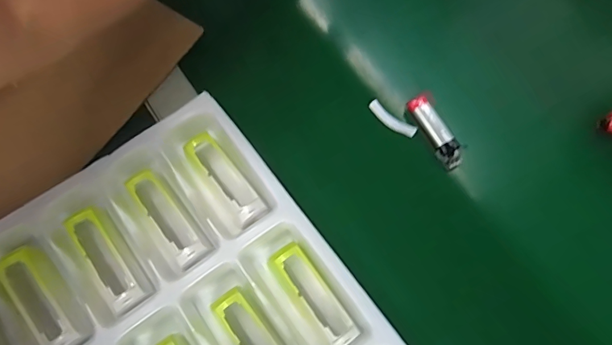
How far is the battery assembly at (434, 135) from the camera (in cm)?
36.3
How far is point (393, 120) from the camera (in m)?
0.37
